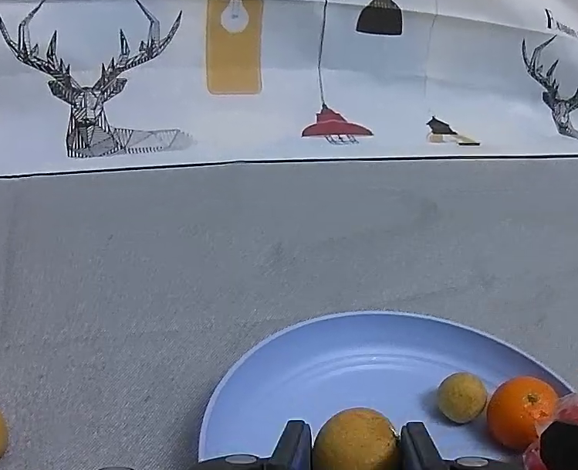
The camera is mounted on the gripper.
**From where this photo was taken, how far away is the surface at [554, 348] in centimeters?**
34.3cm

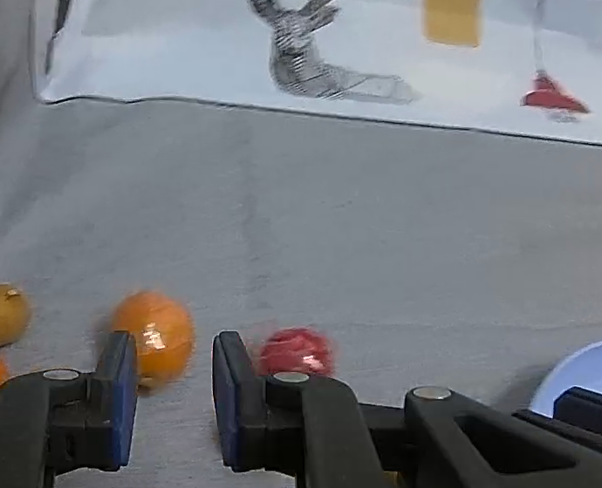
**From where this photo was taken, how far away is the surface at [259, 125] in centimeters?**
45.9cm

